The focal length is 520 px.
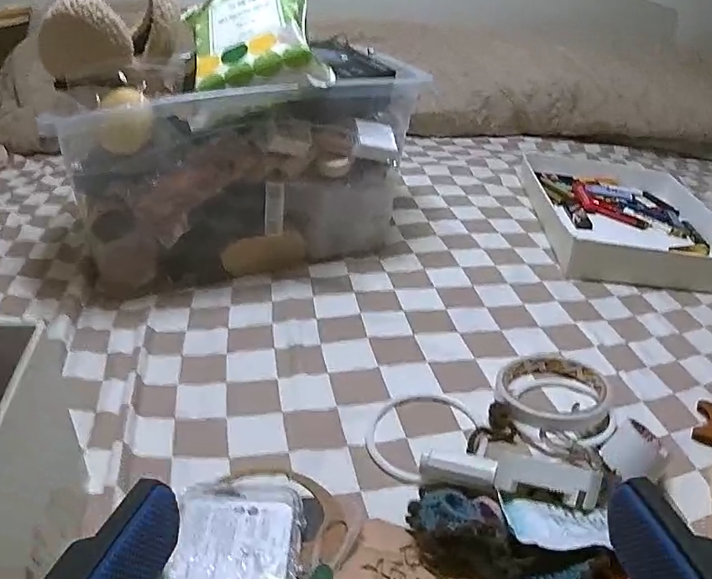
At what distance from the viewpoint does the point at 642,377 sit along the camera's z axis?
0.386 meters

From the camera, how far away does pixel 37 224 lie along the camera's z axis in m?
0.601

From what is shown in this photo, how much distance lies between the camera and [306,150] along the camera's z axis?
0.483m

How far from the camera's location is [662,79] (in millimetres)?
972

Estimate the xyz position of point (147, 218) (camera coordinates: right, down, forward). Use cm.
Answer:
(-19.9, -7.1, 46.2)

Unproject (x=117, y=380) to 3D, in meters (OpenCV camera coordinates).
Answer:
(-0.192, 0.069, 0.377)

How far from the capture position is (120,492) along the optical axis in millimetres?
276

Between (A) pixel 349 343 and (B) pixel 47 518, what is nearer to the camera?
(B) pixel 47 518

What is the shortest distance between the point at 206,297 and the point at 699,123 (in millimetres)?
1093

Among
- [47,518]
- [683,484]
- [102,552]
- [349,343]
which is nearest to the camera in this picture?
[102,552]

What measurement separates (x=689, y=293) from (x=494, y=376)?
0.314m

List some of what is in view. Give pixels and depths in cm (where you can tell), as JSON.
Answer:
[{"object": "tape roll", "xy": [554, 386], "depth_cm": 37.6}, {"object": "clear packet", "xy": [235, 550]}, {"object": "full clear plastic bin", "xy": [235, 181]}, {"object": "white box", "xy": [0, 433], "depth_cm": 17.5}]

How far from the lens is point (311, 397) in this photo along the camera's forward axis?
1.209ft

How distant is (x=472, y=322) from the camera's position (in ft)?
1.489

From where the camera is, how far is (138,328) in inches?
17.34

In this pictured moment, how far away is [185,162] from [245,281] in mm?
139

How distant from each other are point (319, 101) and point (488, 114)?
590 mm

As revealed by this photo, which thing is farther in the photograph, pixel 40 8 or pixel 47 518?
pixel 40 8
